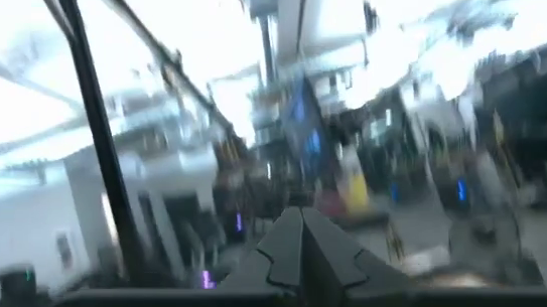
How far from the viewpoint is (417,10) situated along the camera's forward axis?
4194 millimetres

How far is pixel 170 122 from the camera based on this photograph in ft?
15.324

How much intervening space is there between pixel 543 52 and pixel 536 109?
79.0 cm

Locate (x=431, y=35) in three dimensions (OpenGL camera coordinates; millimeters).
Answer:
(2168, 1612, -4516)

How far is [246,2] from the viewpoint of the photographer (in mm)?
3126

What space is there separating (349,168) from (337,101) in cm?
388.6

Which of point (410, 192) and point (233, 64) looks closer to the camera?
point (233, 64)

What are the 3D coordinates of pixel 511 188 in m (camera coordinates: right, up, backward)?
(3.329, -0.495, -4.530)

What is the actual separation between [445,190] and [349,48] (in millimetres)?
2500

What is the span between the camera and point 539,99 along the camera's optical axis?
15.038 ft

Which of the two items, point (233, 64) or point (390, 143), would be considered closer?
point (233, 64)

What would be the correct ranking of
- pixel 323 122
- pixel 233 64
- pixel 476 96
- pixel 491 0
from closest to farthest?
pixel 323 122
pixel 233 64
pixel 491 0
pixel 476 96

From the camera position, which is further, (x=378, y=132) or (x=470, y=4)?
(x=378, y=132)

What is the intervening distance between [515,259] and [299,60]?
416.8cm

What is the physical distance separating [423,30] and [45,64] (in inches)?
172.82

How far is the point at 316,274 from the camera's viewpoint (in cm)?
7.9

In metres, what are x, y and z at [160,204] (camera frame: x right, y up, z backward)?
(-1.579, -0.721, -4.510)

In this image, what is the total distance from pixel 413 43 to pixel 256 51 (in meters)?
2.332

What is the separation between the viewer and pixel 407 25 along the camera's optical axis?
4362mm

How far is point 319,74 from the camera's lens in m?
4.820

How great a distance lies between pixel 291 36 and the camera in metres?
4.090

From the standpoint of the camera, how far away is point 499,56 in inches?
187.70

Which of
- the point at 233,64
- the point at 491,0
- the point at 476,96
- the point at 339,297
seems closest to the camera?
the point at 339,297
